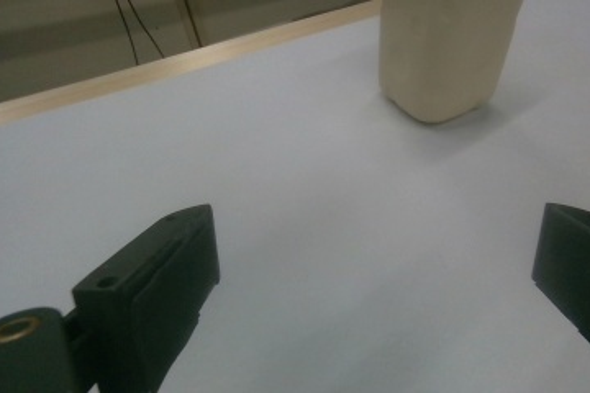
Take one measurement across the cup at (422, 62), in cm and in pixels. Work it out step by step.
Real span ≈ 9.6 cm
Endpoints: (379, 62), (503, 62)
Span in pixels = 503 - 379 = 124 px
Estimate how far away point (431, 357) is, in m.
0.169
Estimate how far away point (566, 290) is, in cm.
8.4
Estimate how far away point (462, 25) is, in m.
0.227
